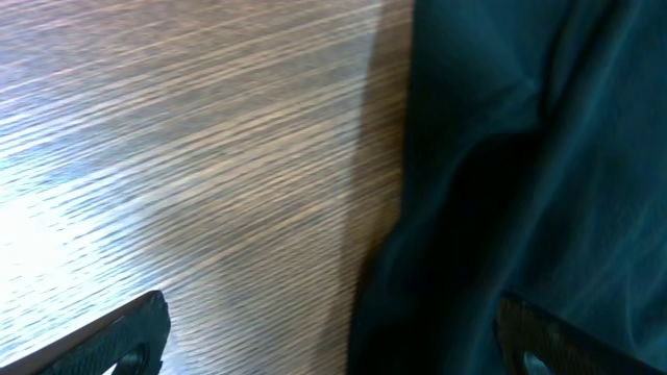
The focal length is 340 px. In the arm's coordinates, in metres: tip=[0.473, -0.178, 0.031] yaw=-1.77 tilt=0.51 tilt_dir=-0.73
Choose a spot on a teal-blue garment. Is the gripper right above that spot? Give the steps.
Teal-blue garment: at (490, 204)
Going straight down, the gripper lands at: (303, 269)
Gap right in the image ≈ 0.083 m
Gap up in the image ≈ 0.026 m
Image right, in the arm's axes = (cos(yaw), sin(yaw)) = (cos(-1.77), sin(-1.77)) = (-0.198, -0.980)
Image up, in the arm's axes = (-sin(yaw), cos(yaw)) = (0.980, -0.198)
Move = gap right × image right + gap up × image up = 0.083 × (-0.198, -0.980) + 0.026 × (0.980, -0.198) = (0.009, -0.086) m
New position = tip + move = (0.473, -0.178) + (0.009, -0.086) = (0.482, -0.264) m
Distance to move = √(0.009² + (-0.086)²) = 0.086 m
Lined up (within 0.02 m)? 0.086 ≥ 0.02, so no
